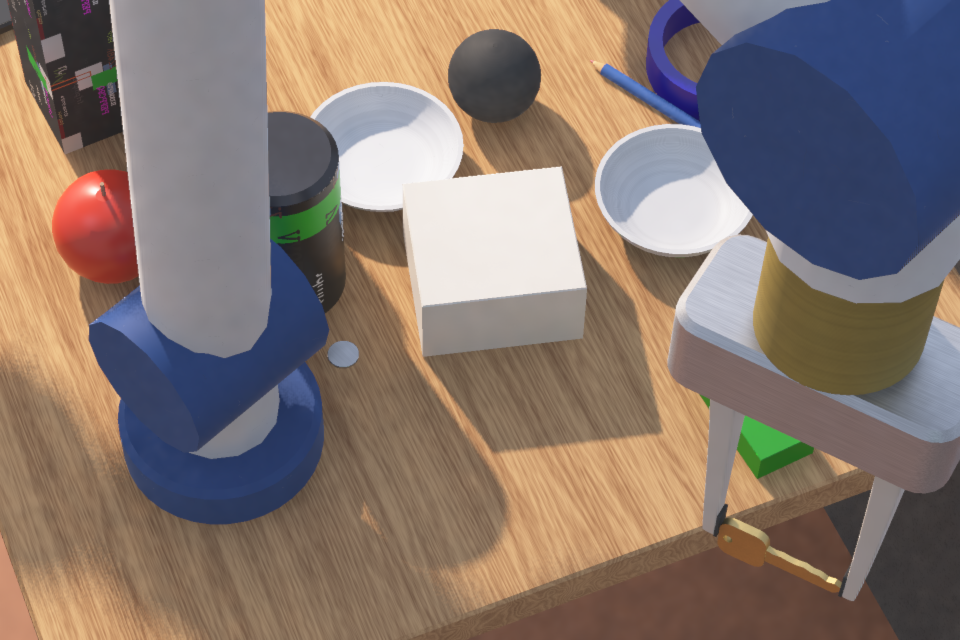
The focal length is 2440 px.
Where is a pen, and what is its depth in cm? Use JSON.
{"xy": [645, 95], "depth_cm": 150.0}
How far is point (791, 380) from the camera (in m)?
0.84
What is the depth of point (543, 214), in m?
1.39
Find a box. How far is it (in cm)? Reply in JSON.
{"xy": [493, 261], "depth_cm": 137.4}
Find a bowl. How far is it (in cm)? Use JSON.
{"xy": [389, 141], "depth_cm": 148.1}
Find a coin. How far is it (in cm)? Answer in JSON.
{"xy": [343, 354], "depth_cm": 139.7}
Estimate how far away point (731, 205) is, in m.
1.45
